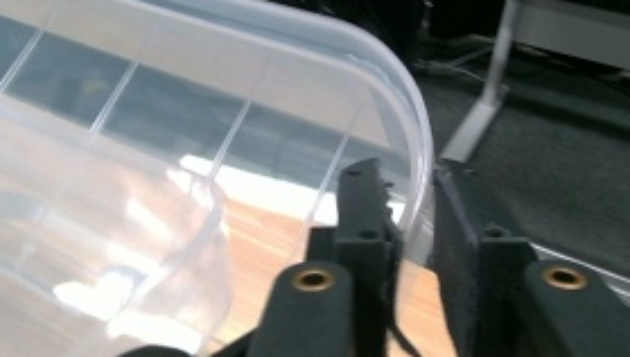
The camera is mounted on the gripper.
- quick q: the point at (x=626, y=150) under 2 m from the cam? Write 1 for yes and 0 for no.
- 1
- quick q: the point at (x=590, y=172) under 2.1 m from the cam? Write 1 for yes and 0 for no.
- 1
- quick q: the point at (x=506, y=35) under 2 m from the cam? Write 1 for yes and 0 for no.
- 1
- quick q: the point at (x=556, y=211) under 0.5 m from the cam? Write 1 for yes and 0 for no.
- 0
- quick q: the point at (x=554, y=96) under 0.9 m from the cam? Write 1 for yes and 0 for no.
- 0
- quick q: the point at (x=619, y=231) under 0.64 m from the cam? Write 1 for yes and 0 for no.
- 0
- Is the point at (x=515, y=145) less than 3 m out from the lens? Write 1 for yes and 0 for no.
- 1
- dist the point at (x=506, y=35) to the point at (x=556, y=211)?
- 0.53 m
